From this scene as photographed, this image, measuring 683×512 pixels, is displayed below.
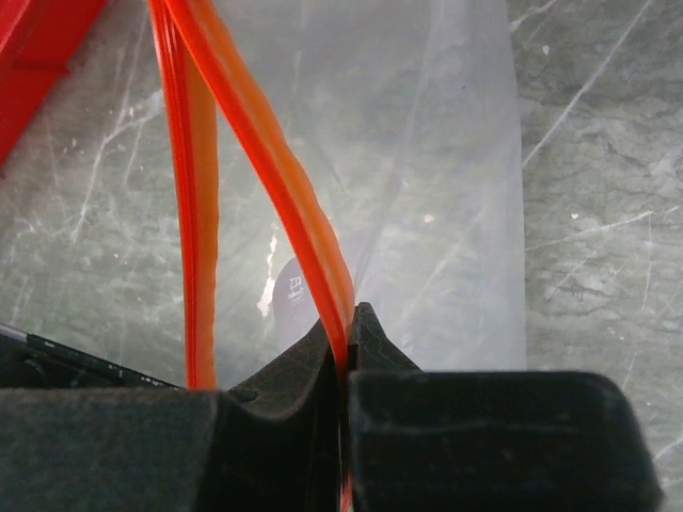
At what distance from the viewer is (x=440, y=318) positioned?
1.153 feet

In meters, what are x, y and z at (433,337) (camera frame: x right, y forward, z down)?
(0.072, 0.358, 0.064)

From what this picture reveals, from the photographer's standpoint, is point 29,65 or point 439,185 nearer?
point 439,185

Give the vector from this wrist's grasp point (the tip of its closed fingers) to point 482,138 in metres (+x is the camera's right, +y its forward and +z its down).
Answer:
(0.092, 0.155, -0.097)

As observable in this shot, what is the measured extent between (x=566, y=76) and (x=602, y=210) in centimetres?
9.0

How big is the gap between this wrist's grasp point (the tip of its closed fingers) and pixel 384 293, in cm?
21.3

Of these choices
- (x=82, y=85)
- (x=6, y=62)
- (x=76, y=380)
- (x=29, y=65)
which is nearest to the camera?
(x=6, y=62)

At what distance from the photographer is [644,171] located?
0.280m

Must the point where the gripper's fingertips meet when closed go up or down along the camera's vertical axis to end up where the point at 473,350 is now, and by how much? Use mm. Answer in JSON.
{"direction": "down", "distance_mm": 55}

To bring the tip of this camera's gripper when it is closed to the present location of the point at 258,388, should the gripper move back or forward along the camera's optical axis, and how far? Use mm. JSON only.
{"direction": "back", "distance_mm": 67}

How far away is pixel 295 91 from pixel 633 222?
0.248 metres

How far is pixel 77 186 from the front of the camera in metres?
0.418

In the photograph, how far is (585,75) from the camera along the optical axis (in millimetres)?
275

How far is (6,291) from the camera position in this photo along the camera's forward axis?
486 millimetres

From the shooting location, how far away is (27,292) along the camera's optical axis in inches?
18.78

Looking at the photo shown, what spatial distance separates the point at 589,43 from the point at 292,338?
305mm

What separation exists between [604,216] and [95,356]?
0.477 metres

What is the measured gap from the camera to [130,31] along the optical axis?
35.8 cm

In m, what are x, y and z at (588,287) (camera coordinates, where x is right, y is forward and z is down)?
(0.172, 0.311, 0.022)

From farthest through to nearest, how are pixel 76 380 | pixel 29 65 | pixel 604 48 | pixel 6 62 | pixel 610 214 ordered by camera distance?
1. pixel 76 380
2. pixel 29 65
3. pixel 6 62
4. pixel 610 214
5. pixel 604 48

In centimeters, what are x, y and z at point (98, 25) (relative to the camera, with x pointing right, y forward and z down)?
(-18.7, 36.5, -17.8)

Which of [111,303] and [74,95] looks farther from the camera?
[111,303]

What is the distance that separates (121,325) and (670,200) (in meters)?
0.465

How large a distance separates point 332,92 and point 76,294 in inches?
12.57

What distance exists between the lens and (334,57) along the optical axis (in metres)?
0.318

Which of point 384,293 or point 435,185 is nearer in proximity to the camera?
point 435,185

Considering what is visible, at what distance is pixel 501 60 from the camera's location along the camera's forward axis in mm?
287
